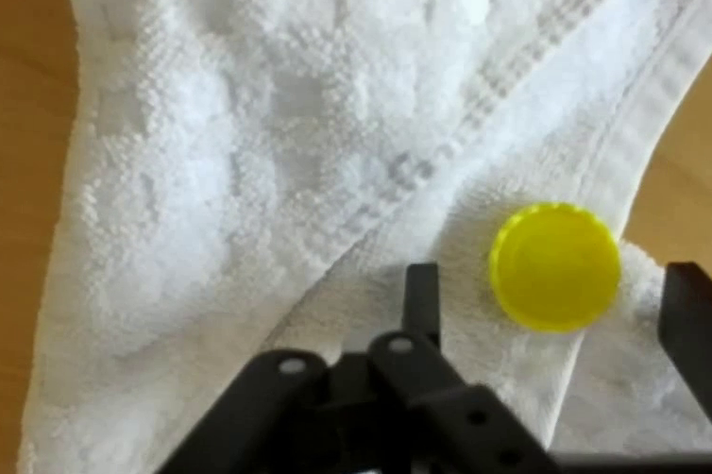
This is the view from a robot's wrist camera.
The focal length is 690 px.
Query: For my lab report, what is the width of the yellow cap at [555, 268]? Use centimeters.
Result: 3.1
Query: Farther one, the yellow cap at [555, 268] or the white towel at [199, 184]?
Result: yellow cap
